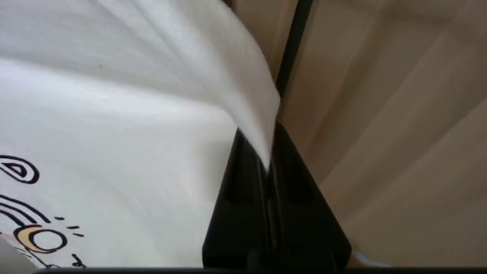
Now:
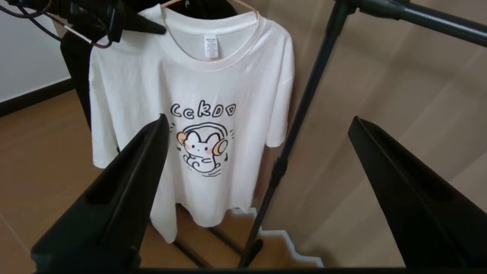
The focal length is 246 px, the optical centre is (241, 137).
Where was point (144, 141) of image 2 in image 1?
on the gripper
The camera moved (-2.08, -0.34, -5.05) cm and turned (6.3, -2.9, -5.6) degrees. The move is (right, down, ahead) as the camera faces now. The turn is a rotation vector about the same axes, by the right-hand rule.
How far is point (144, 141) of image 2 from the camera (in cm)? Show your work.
Same point in image 1: it moves with the camera, so can't triangulate
Estimated depth ≈ 11.9 cm
